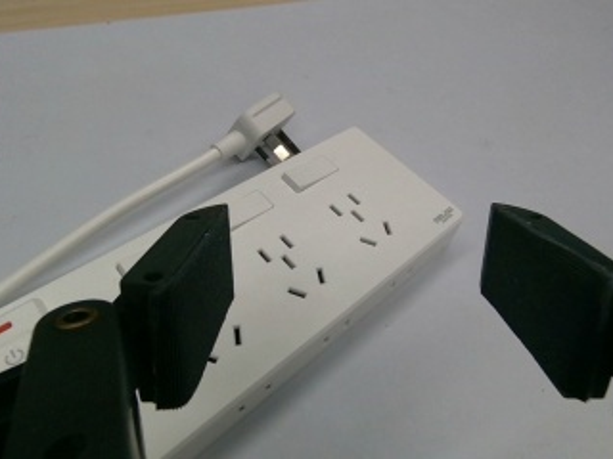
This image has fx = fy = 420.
In this image, the depth of the plug at (x=263, y=131) is roughly 0.227 metres.
The depth of the power strip at (x=328, y=249) is 0.192 metres.
From the camera's viewpoint, the farther of the spot at pixel (x=244, y=421) and the spot at pixel (x=495, y=88) is the spot at pixel (x=495, y=88).
The range from the camera to the spot at pixel (x=508, y=303) is 0.093 metres.
